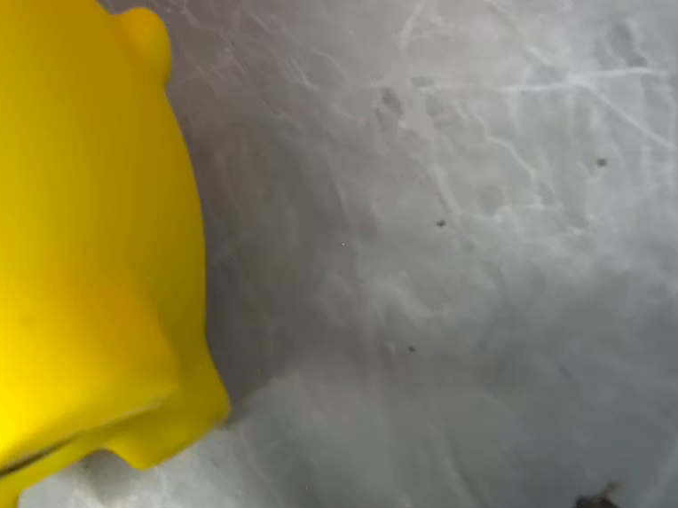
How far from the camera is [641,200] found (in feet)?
0.422

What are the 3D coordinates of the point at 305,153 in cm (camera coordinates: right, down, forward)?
(-0.9, -2.4, 14.6)

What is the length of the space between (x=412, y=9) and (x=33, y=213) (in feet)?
0.341

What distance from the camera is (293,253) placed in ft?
0.471

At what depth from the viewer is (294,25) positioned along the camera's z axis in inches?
5.96

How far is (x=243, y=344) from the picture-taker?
143mm

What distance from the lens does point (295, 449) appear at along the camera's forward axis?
13.7 cm

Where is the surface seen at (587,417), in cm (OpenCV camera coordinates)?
(4.8, 2.9, 12.6)

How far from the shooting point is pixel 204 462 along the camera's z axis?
14.1 centimetres

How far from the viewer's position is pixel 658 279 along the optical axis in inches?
4.97

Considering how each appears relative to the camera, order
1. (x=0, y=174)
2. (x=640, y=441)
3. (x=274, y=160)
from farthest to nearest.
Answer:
(x=274, y=160), (x=640, y=441), (x=0, y=174)

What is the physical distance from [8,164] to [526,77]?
10.9 centimetres

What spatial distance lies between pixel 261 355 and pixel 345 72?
0.221 feet

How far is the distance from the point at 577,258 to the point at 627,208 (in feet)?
0.045

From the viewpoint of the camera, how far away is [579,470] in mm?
125

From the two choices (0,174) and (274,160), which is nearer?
(0,174)

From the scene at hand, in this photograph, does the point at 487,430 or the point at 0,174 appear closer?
the point at 0,174

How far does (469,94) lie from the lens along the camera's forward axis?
0.457 ft

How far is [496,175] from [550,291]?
26 mm

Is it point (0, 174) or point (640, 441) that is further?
point (640, 441)

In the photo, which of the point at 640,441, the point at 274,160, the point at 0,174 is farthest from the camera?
the point at 274,160

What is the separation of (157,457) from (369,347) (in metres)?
0.050

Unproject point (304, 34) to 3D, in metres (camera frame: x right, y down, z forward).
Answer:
(-0.010, -0.054, 0.150)
